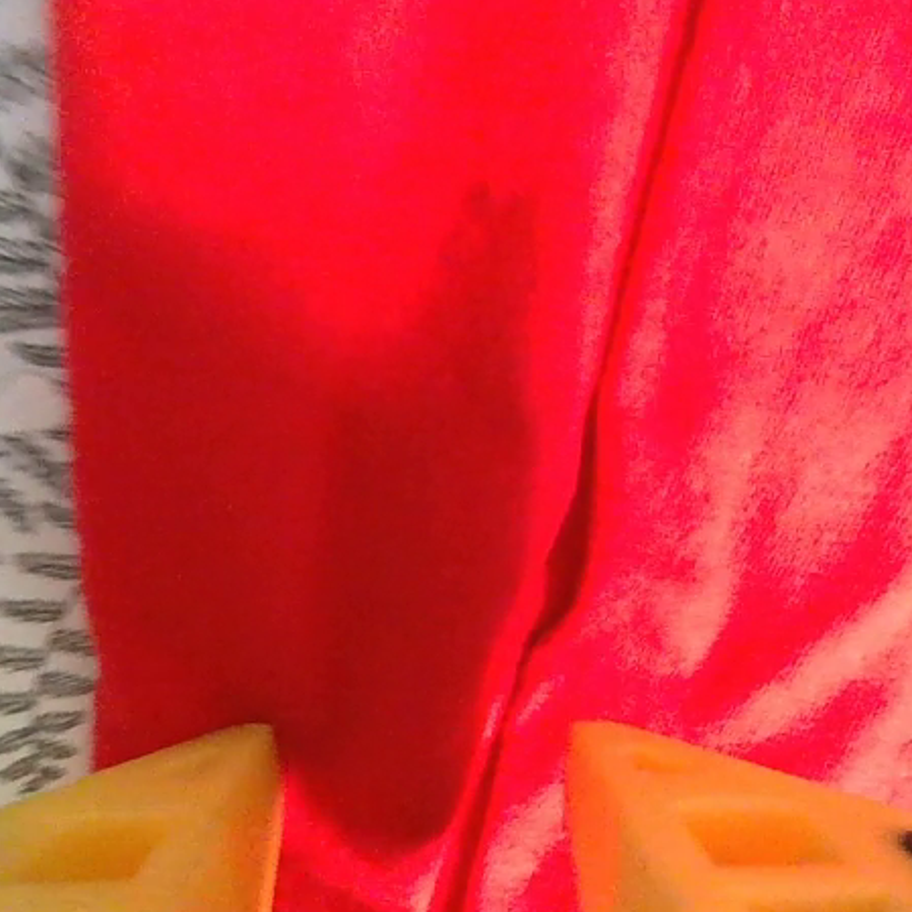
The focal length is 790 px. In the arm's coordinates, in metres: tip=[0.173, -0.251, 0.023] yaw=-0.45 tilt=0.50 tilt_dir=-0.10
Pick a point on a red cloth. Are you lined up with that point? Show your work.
Red cloth: at (362, 388)
Spot straight below the gripper: (408, 739)
Offset right in the picture ≈ -0.003 m
Offset up in the picture ≈ 0.044 m
Picture right, in the arm's axes = (cos(yaw), sin(yaw)) = (cos(-0.45), sin(-0.45)) = (0.900, -0.435)
Picture up, in the arm's axes = (-sin(yaw), cos(yaw)) = (0.435, 0.900)
Move = offset right × picture right + offset up × picture up = -0.003 × (0.900, -0.435) + 0.044 × (0.435, 0.900) = (0.016, 0.041) m
New position = tip + move = (0.173, -0.251) + (0.016, 0.041) = (0.189, -0.210) m
Length of the move = √(0.016² + 0.041²) = 0.044 m
Lined up (within 0.02 m)? 0.044 ≥ 0.02, so no
